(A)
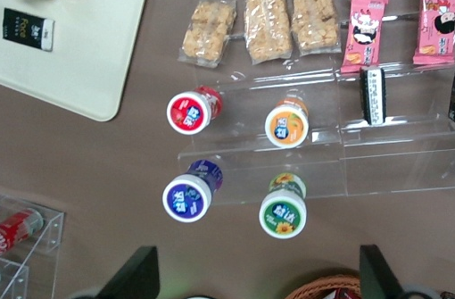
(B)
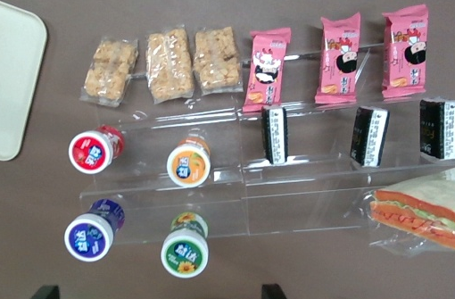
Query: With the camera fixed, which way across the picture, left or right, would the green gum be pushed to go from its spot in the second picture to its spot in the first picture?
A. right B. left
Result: A
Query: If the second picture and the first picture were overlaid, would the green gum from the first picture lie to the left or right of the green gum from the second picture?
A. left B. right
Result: B
